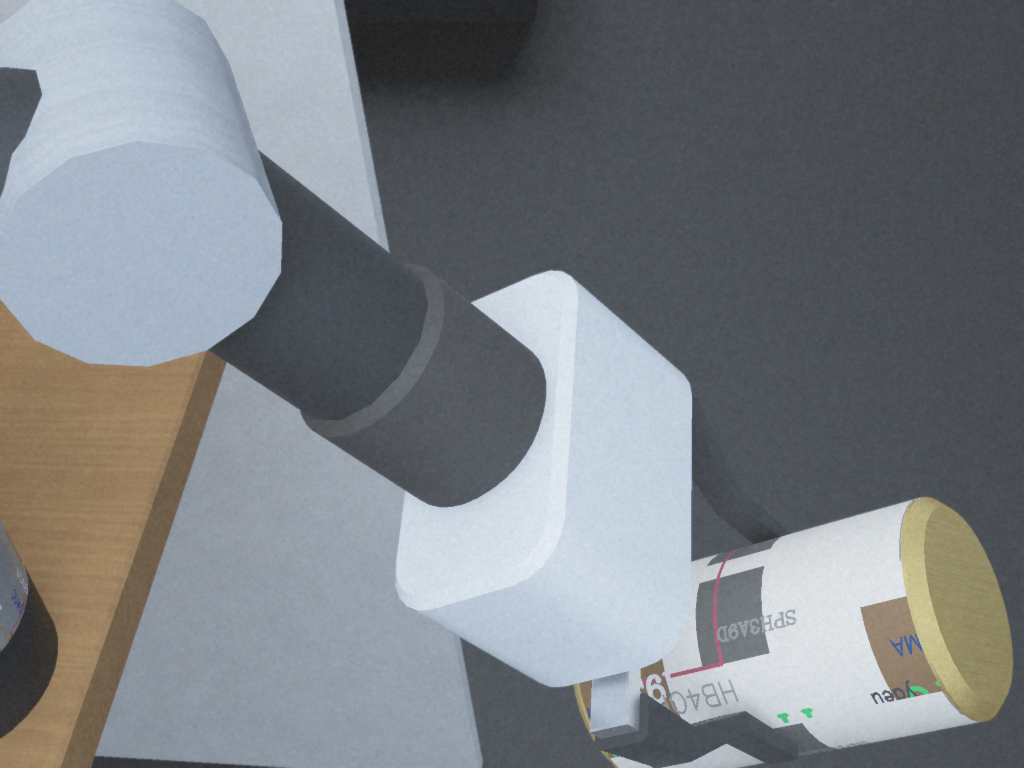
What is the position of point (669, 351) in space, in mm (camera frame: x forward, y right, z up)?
(2006, 210, 43)

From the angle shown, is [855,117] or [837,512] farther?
[855,117]

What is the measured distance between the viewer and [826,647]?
1.398ft

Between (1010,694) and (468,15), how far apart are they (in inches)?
58.68

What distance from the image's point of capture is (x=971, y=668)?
0.42 meters

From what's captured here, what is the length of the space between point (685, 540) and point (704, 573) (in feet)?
0.27

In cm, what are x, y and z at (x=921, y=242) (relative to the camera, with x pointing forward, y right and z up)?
(211.4, 57.4, 19.8)

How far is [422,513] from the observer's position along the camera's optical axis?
0.38 m

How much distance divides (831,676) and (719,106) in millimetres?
2025

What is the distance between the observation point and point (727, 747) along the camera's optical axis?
455 mm

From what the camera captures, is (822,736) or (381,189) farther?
(381,189)

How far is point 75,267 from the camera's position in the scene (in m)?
0.28

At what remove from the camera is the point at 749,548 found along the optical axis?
1.531 ft

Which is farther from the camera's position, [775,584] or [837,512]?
[837,512]

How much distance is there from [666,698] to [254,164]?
0.776 ft

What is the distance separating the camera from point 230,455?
48.94 inches

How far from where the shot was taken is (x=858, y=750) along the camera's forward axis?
1.58 meters
